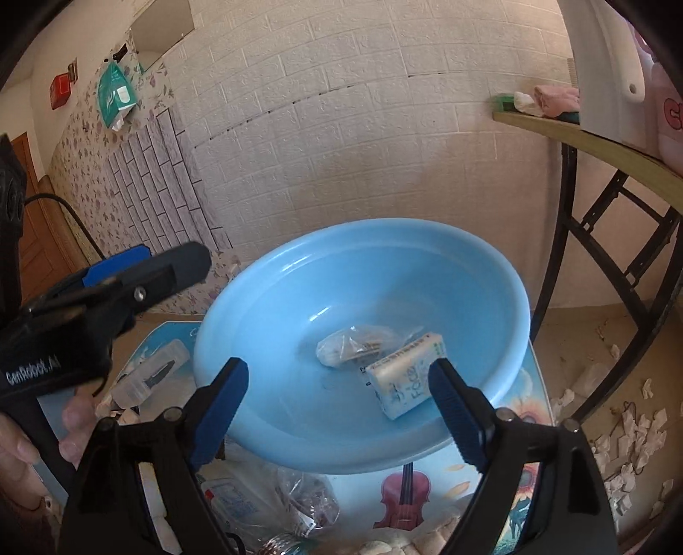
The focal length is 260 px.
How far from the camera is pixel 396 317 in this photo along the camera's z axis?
0.914ft

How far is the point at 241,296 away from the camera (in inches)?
9.43

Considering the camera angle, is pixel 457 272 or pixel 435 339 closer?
pixel 435 339

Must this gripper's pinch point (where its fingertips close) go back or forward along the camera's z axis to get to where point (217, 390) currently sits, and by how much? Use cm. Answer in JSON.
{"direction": "back", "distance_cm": 4.5}

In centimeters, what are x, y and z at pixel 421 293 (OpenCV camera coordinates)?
(8.7, 0.6, 26.8)

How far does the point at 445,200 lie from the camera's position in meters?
0.62

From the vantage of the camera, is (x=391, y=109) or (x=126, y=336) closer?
(x=391, y=109)

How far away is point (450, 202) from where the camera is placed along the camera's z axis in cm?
62.4

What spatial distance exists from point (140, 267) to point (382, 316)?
0.803 ft

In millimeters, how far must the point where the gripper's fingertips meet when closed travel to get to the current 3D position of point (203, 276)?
78

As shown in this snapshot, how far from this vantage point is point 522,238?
0.62 meters

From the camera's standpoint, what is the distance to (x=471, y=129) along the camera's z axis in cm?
48.9

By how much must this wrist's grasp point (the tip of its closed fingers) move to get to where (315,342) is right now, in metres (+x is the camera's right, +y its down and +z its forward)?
(-0.027, 0.023, 0.151)

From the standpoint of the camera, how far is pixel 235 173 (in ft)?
2.34

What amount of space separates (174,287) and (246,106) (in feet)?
2.36

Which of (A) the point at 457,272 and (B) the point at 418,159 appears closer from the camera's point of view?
(A) the point at 457,272

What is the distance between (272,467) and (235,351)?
0.344 feet

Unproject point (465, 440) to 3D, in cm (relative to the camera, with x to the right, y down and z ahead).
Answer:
(4.3, 5.1, 6.9)

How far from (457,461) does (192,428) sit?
179mm

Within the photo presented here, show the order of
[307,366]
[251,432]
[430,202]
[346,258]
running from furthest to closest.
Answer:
[430,202] > [346,258] > [307,366] > [251,432]

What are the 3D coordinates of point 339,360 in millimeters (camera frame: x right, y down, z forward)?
(1, 69, 245)

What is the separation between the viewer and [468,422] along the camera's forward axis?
0.07m

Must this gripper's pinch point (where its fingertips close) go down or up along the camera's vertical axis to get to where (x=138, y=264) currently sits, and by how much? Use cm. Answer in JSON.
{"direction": "up", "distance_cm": 4.5}

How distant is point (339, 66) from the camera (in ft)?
1.52

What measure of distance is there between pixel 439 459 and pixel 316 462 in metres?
0.12

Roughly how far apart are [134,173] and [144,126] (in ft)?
0.77

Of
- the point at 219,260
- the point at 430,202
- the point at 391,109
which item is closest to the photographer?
the point at 391,109
